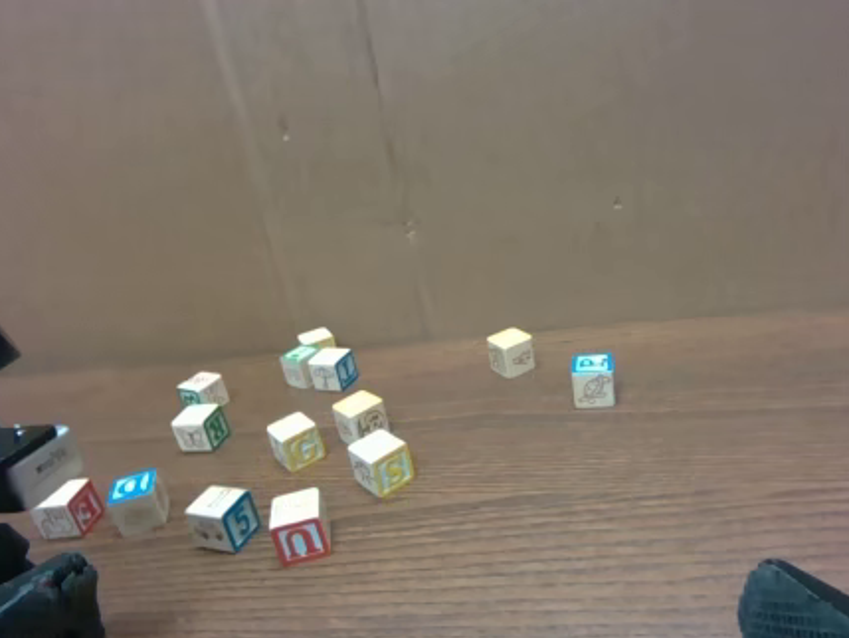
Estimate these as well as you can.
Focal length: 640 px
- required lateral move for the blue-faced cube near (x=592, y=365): right
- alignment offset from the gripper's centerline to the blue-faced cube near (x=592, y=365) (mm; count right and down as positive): [115, 136]
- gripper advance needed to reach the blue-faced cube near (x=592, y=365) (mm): 362
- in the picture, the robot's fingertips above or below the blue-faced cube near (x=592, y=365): below
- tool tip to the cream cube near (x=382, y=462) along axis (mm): 285
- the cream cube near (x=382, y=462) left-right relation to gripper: left
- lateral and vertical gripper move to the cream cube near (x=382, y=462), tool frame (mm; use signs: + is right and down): [-37, 170]
